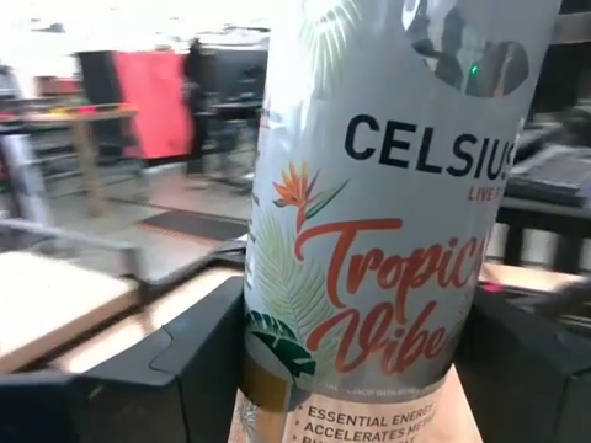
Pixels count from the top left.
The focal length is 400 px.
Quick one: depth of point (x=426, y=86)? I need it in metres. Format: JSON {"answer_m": 0.06}
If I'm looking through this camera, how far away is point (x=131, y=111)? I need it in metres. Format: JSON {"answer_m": 4.09}
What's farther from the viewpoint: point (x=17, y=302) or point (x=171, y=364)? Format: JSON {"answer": "point (x=17, y=302)"}
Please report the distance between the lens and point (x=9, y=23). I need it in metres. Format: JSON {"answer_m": 3.89}
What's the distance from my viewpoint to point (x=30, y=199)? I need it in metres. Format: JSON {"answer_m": 3.03}
